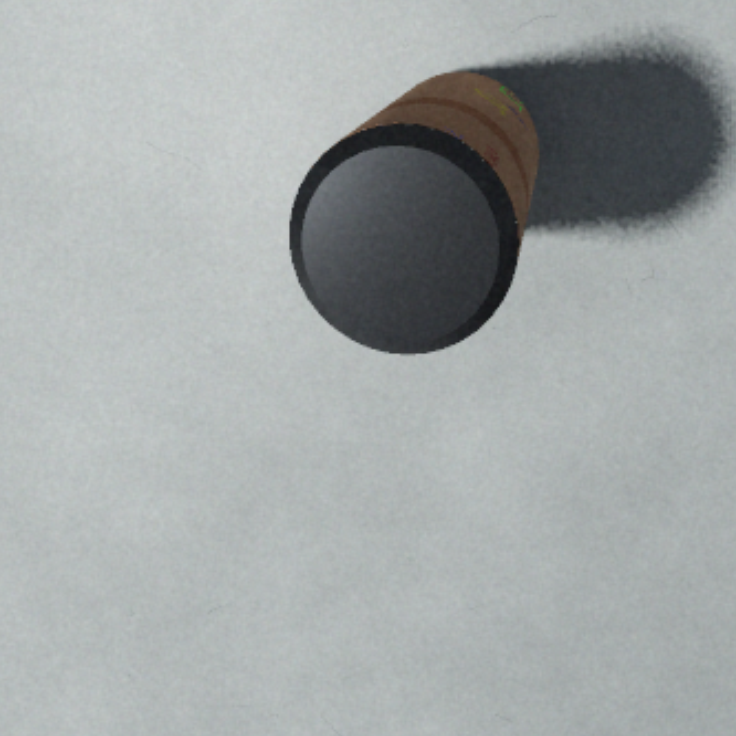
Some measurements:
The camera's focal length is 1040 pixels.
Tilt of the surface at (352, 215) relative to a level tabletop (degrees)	0°
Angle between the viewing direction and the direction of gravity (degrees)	23°
